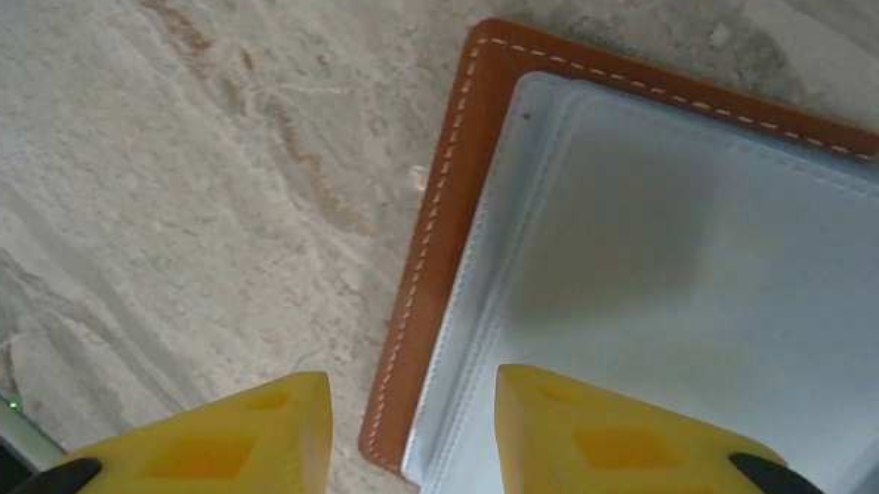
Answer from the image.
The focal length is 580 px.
(1) What's the approach distance from the fingertips to the brown leather near (502, 49)? Use centimetres.
Solution: 2.3cm
(2) How much should the claw move across and up or down to aim at the brown leather near (502, 49)? Use centimetres.
Solution: Right: 1.4cm, up: 5.1cm
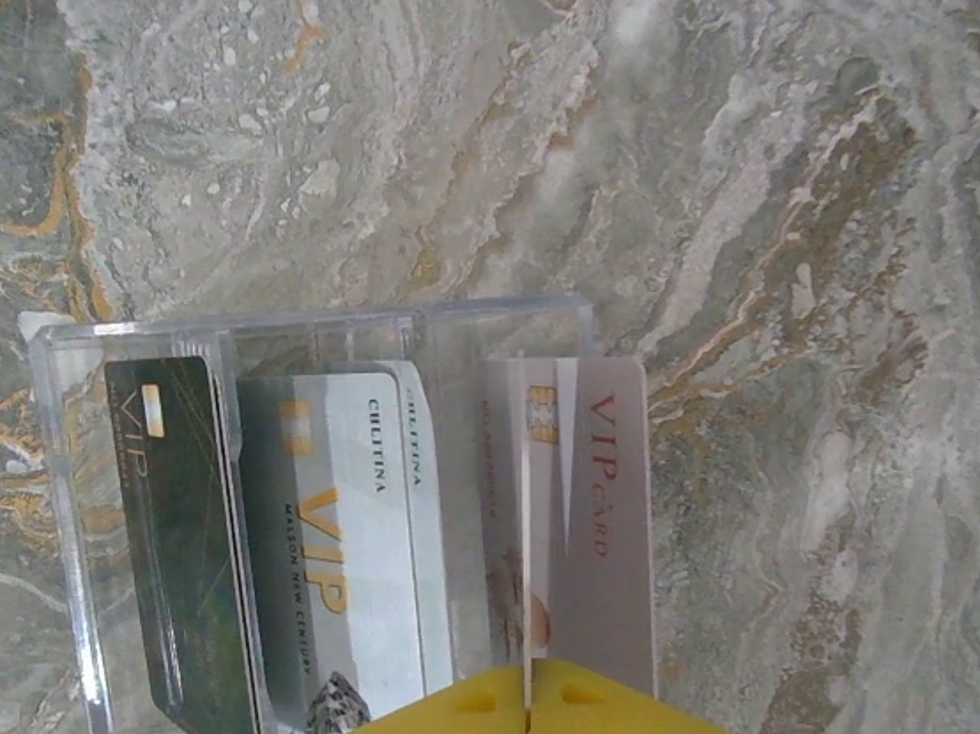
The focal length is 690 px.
(3) What's the approach distance from the fingertips to the whitish credit card near (322, 443)? Use centimetres.
Solution: 5.4cm
(4) How much should the claw move across and up or down to aim at the whitish credit card near (322, 443)? Use centimetres.
Solution: Left: 3.9cm, up: 1.0cm
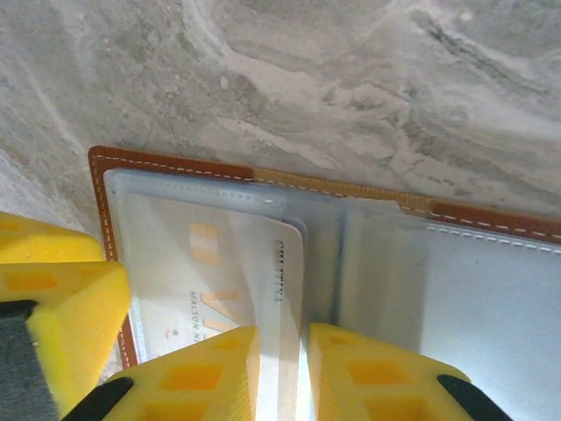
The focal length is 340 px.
(5) What's the approach distance from the fingertips to the thin whitish credit card near (213, 271)? Use centimetres.
Solution: 1.1cm
(6) How much should the claw move across and up or down to aim at the thin whitish credit card near (213, 271)? Use centimetres.
Solution: Left: 2.0cm, up: 1.5cm
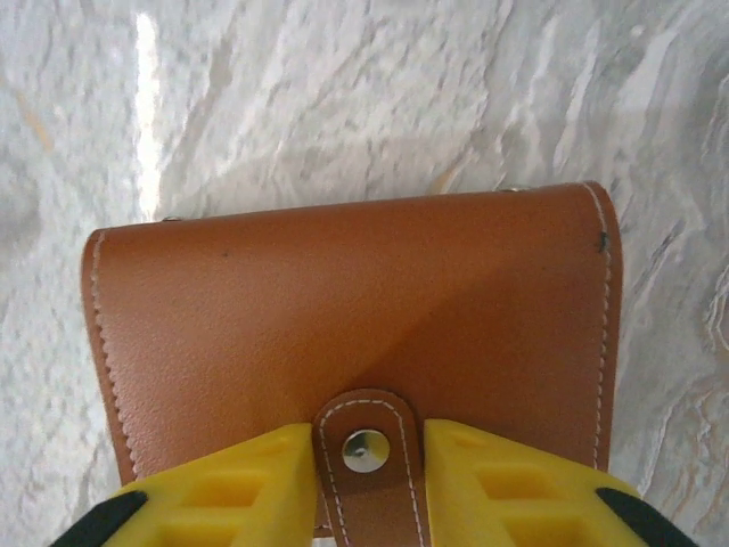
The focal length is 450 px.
(7) What's the approach distance from the fingertips to the wallet near (467, 304)? Use centimetres.
Solution: 0.6cm
(8) How much should the claw move across and up or down to aim at the wallet near (467, 304)? Use centimetres.
Solution: Right: 1.8cm, up: 3.0cm
